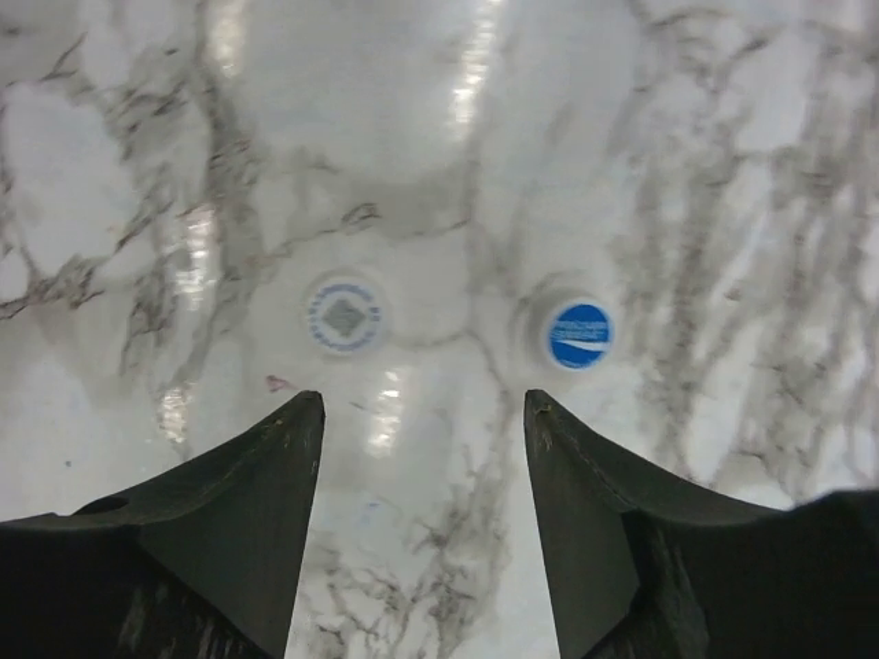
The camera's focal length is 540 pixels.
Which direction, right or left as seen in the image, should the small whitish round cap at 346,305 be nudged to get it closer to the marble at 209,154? Left.
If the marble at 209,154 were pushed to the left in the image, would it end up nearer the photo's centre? No.
